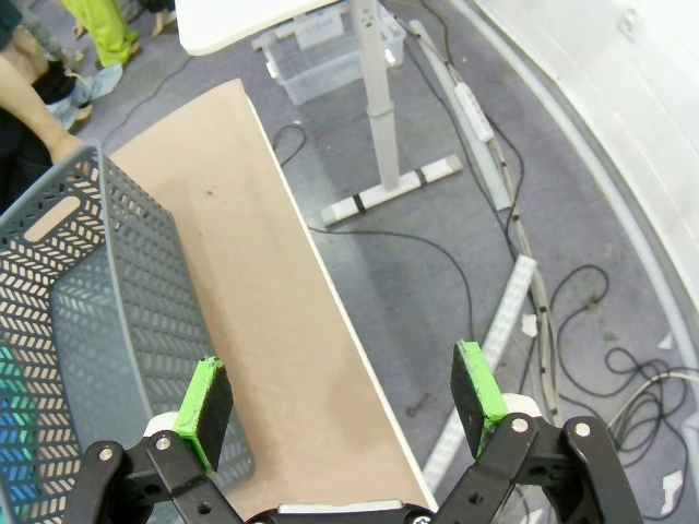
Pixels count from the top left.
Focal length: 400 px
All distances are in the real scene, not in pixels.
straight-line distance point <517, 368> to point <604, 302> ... 36.9 centimeters
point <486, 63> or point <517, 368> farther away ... Point <486, 63>
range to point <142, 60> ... 178.8 centimeters
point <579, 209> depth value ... 119.4 centimeters
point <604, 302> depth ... 109.9 centimeters
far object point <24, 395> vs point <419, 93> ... Point <419, 93>
